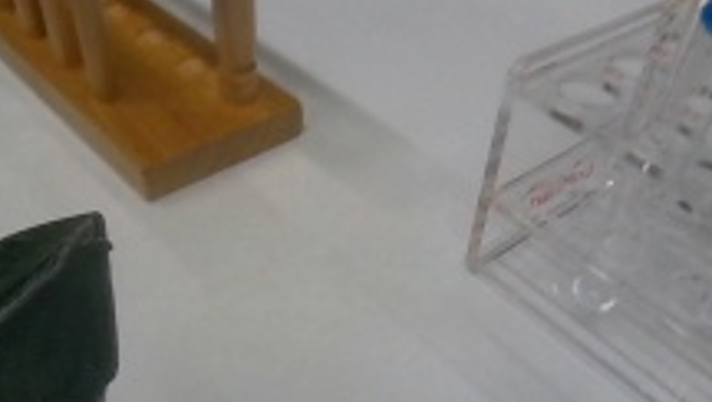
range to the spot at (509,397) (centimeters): 19.3
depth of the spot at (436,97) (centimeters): 31.0
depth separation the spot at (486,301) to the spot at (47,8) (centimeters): 4.5
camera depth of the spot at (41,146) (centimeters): 26.6
